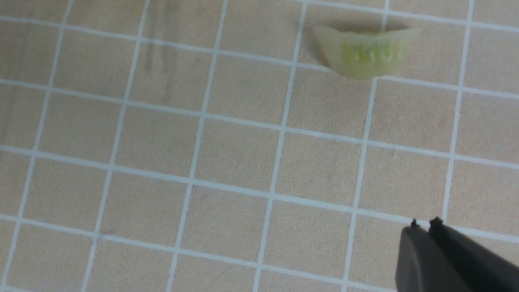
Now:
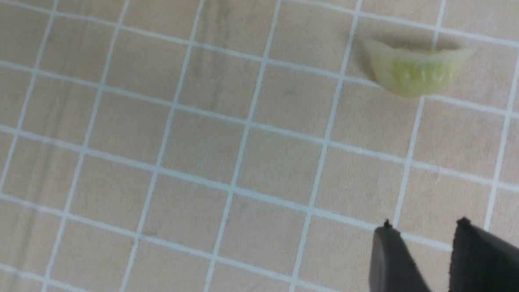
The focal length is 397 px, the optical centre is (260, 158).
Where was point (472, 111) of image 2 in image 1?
[423, 88]
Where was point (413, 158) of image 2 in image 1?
[370, 138]
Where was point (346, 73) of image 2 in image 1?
[299, 60]
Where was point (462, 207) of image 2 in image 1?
[421, 180]
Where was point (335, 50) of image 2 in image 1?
[286, 37]
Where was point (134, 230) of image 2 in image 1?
[92, 230]
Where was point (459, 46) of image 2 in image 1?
[407, 26]
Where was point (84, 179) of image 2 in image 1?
[37, 184]
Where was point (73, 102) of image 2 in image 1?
[22, 105]
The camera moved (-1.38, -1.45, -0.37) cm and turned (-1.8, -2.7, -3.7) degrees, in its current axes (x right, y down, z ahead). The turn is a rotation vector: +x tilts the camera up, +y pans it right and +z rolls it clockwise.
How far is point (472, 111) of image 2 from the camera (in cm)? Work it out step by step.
Match in image 1: (423, 88)
Lens distortion: small
Without the rotation = (423, 88) rotated by (1.8, 2.7, 3.7) degrees = (451, 85)
Parallax in y = 85 - 111 = -26 px
Pixels from centre = 85 - 158 = -73 px
Depth = (focal length * move down - pixels from centre * move ahead) / parallax = (397 * (-1.45) - (-73) * (-0.37)) / (-26) = (-575.65 - 27.01) / (-26) = -602.66 / (-26) = 23.2 cm
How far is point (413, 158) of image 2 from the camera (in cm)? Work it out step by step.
Match in image 1: (370, 138)
Lens distortion: small
Without the rotation = (370, 138) rotated by (1.8, 2.7, 3.7) degrees = (392, 133)
Parallax in y = 133 - 158 = -25 px
Pixels from centre = 133 - 158 = -25 px
Depth = (focal length * move down - pixels from centre * move ahead) / parallax = (397 * (-1.45) - (-25) * (-0.37)) / (-25) = (-575.65 - 9.25) / (-25) = -584.9 / (-25) = 23.4 cm
